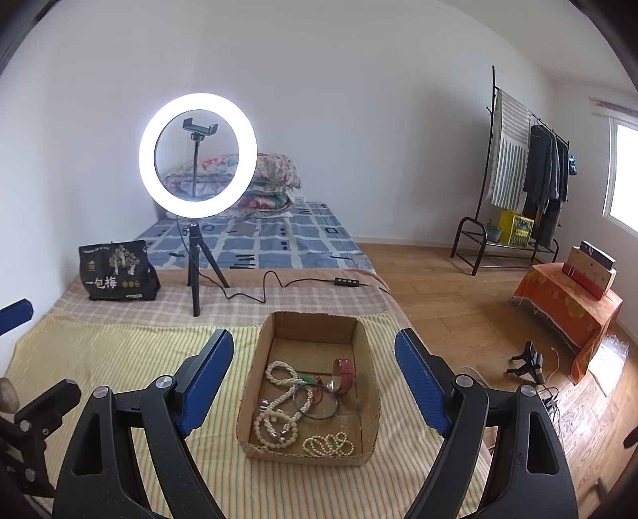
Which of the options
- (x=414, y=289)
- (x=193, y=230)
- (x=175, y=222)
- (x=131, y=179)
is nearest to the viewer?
(x=193, y=230)

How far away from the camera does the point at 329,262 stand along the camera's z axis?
827 millimetres

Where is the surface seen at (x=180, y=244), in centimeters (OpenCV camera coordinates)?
(-52.3, -8.2, 86.2)

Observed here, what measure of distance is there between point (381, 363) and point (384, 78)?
183.2 cm

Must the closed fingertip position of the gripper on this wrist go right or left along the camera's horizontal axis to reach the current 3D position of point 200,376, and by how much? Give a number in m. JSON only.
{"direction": "left", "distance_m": 0.043}

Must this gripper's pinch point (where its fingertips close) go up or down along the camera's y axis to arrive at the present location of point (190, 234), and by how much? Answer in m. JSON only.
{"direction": "up", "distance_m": 0.104}

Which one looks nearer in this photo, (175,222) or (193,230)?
(193,230)

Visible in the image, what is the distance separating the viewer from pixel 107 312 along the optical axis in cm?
43.5

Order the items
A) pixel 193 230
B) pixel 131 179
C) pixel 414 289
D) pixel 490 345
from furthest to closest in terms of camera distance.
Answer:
pixel 414 289 > pixel 490 345 > pixel 131 179 > pixel 193 230

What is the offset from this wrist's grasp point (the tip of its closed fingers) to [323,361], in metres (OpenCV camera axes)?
(0.016, 0.133, 0.279)

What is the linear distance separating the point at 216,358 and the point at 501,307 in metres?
1.64

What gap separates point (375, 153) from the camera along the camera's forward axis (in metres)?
1.61

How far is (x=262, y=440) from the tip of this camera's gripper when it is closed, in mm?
245

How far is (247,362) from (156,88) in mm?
1325

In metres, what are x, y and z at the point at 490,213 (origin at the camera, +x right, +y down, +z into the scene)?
(1.554, -0.454, 1.721)

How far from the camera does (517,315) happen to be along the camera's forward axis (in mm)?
1100

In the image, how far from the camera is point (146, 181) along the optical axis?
0.41m

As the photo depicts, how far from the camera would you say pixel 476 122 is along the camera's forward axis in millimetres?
1510

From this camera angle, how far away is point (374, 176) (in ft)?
5.56

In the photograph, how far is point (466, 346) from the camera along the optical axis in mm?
904

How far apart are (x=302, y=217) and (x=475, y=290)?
119.9cm

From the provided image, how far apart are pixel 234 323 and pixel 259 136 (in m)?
1.42

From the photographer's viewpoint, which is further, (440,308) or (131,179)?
(440,308)

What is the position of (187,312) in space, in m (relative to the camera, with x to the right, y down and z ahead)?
(-0.291, 0.109, 0.504)

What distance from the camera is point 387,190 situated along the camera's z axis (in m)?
1.75

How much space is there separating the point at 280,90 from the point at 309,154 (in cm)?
51.4
